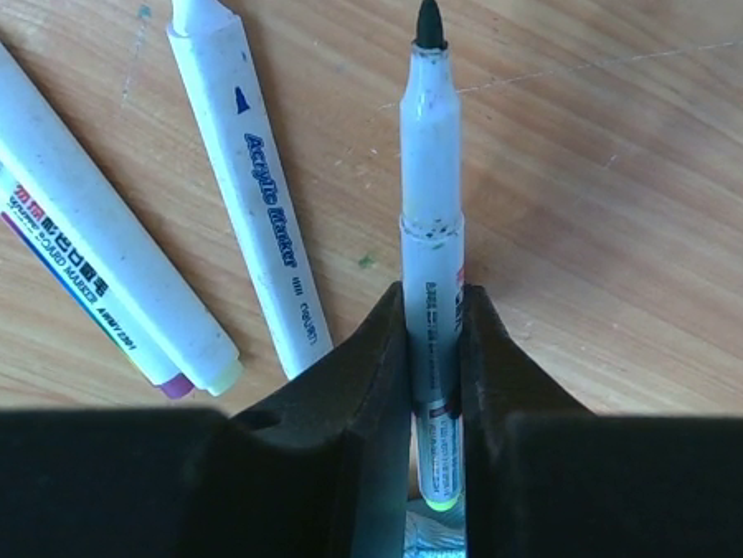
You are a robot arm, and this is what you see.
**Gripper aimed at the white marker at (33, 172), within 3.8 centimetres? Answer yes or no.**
No

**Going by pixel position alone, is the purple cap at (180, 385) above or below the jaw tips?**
Below

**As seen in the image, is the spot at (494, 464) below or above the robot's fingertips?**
Below

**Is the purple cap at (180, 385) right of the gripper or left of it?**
Left

